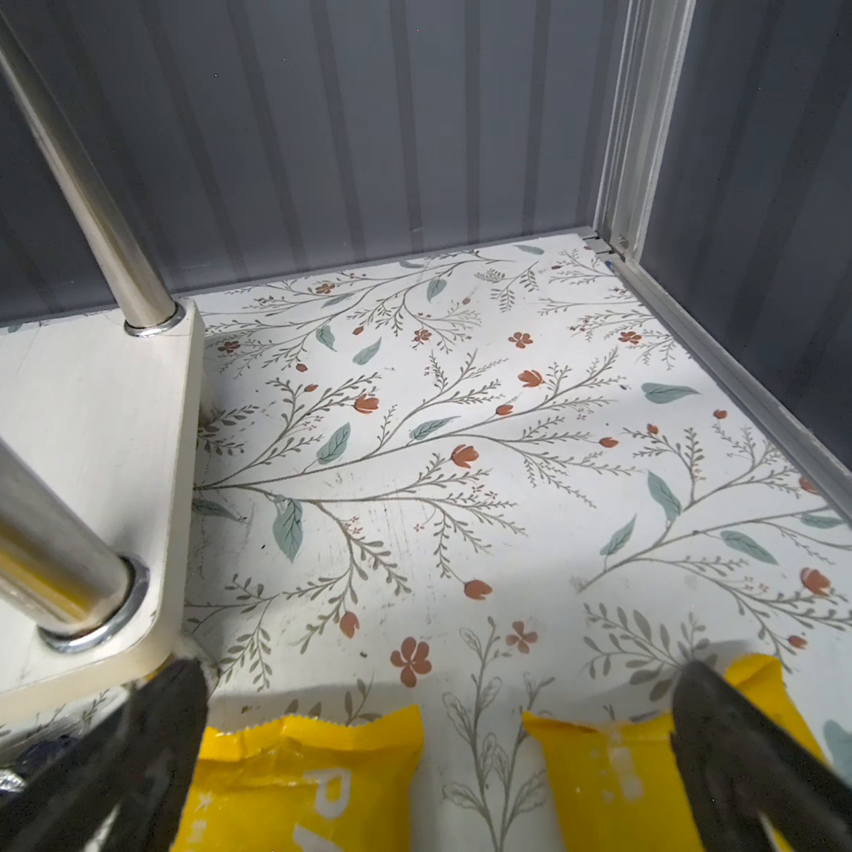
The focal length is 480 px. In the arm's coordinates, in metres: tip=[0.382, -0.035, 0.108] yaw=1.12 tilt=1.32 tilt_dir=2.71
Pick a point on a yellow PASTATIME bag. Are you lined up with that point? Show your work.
Yellow PASTATIME bag: pixel (299, 782)
Going straight down, the gripper lands at: (448, 815)
Offset right in the picture ≈ -0.046 m
Offset up in the picture ≈ 0.004 m
Picture right, in the arm's axes = (cos(yaw), sin(yaw)) = (cos(1.12), sin(1.12)) = (0.436, 0.900)
Picture up, in the arm's axes = (-sin(yaw), cos(yaw)) = (-0.900, 0.436)
Move = offset right × picture right + offset up × picture up = -0.046 × (0.436, 0.900) + 0.004 × (-0.900, 0.436) = (-0.024, -0.040) m
New position = tip + move = (0.382, -0.035) + (-0.024, -0.040) = (0.358, -0.075) m
Length of the move = √((-0.024)² + (-0.040)²) = 0.047 m
Lined up (within 0.02 m)? 0.047 ≥ 0.02, so no
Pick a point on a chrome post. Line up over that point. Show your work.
Chrome post: pixel (153, 312)
Going straight down, the gripper lands at: (448, 815)
Offset right in the picture ≈ -0.146 m
Offset up in the picture ≈ 0.182 m
Picture right, in the arm's axes = (cos(yaw), sin(yaw)) = (cos(1.12), sin(1.12)) = (0.436, 0.900)
Picture up, in the arm's axes = (-sin(yaw), cos(yaw)) = (-0.900, 0.436)
Move = offset right × picture right + offset up × picture up = -0.146 × (0.436, 0.900) + 0.182 × (-0.900, 0.436) = (-0.227, -0.052) m
New position = tip + move = (0.382, -0.035) + (-0.227, -0.052) = (0.155, -0.087) m
Length of the move = √((-0.227)² + (-0.052)²) = 0.233 m
Lined up to begin with (within 0.02 m)? 0.233 ≥ 0.02, so no
